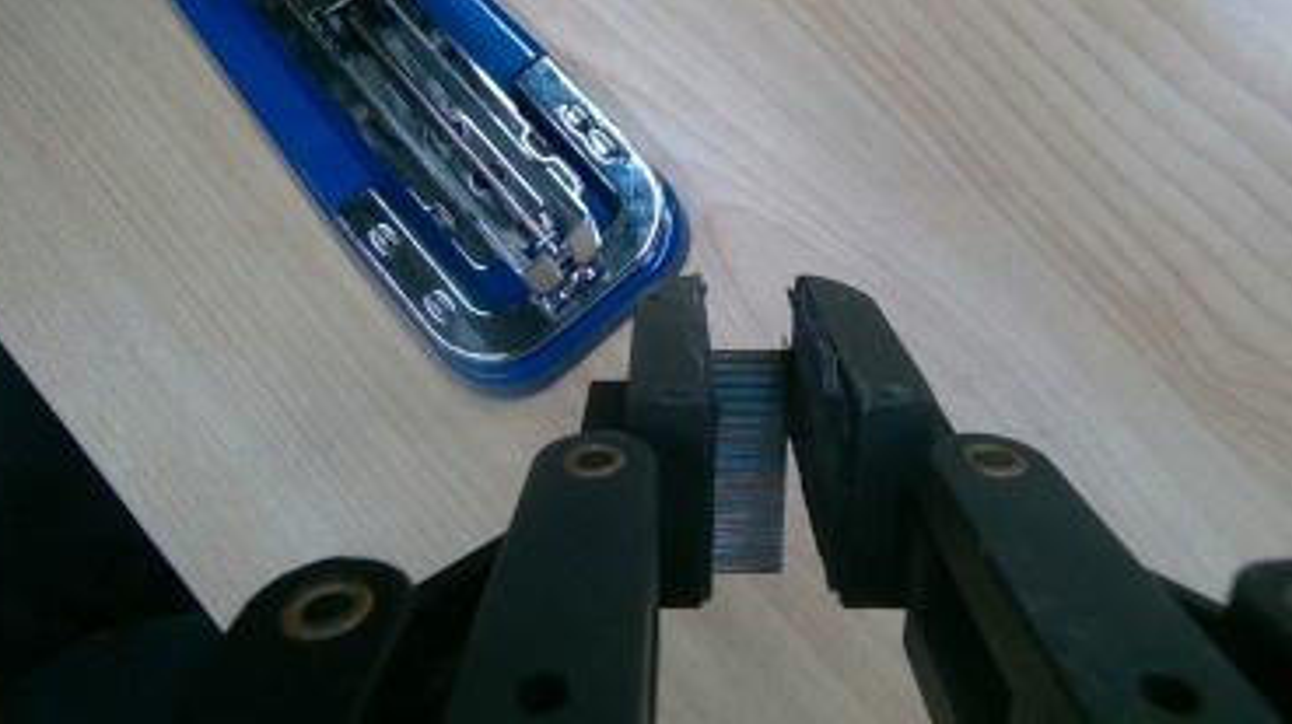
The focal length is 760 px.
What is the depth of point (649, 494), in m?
0.068
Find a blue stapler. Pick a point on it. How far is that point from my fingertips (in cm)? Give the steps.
Where the fingertips would meet: pixel (748, 348), depth ≈ 11.2 cm
Blue stapler: pixel (505, 215), depth ≈ 13.4 cm
Ahead = object depth - fingertip depth = 13.4 - 11.2 = 2.2 cm
Right of the fingertips ≈ -4.1 cm
Down from the fingertips ≈ -2.2 cm
Distance = √(ahead² + right² + down²) = √(2.2² + (-4.1)² + (-2.2)²) = 5.1 cm
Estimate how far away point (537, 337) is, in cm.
14.2
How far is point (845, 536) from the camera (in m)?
0.079
